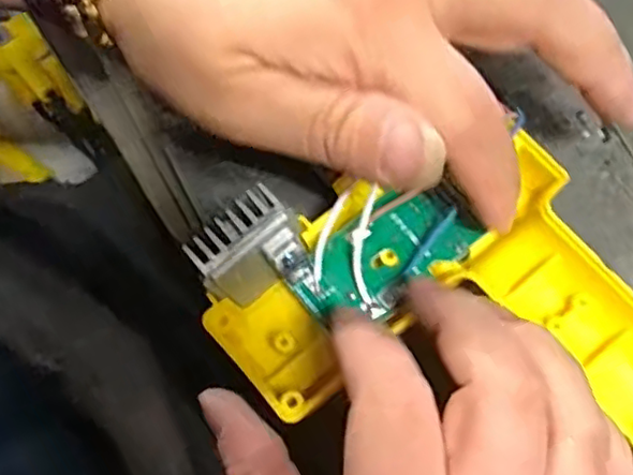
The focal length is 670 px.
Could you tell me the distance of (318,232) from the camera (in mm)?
214

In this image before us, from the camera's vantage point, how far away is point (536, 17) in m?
0.17

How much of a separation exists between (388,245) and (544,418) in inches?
3.21

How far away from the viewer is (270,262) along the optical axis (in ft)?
0.67

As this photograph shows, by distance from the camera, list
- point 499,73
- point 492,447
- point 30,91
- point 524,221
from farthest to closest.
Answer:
point 30,91 > point 499,73 > point 524,221 > point 492,447

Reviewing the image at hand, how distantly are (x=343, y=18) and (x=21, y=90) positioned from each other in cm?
100.2

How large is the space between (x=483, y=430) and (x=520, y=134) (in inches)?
4.02

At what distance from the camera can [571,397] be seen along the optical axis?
0.16 m

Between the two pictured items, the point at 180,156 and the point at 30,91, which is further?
the point at 30,91

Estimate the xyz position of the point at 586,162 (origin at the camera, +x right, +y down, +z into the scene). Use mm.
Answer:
(95, -26, 229)

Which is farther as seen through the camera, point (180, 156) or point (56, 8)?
point (180, 156)

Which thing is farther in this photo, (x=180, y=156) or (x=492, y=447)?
(x=180, y=156)

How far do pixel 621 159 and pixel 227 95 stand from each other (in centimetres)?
14.2

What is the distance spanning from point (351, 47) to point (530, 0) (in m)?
0.05

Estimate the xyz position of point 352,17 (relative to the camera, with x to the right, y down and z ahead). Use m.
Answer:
(0.009, -0.052, 0.161)

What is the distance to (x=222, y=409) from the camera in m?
0.19

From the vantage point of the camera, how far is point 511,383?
156 millimetres

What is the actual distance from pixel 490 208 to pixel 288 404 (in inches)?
3.33

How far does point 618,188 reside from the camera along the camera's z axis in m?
0.23

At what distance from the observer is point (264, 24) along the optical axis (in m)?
0.16

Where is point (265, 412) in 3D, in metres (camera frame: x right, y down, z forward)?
(-0.015, 0.053, 0.199)

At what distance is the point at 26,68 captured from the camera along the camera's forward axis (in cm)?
106.8

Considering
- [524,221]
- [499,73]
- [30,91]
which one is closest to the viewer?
[524,221]
